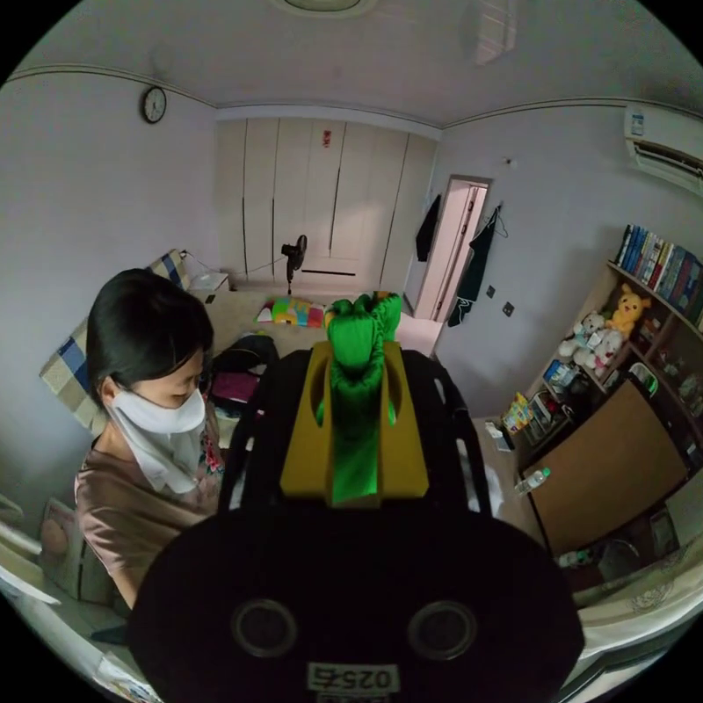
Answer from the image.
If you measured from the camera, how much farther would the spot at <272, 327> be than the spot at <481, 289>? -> It's 32 cm farther away.
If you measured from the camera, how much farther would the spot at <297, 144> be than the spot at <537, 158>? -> It's 136 cm farther away.
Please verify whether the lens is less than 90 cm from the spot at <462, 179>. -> no
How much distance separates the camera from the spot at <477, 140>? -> Its depth is about 166 cm.
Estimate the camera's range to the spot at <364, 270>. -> The depth is 362 cm.
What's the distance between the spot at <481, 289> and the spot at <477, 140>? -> Just about 153 cm.
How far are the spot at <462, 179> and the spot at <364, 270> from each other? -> About 194 cm, straight-line.
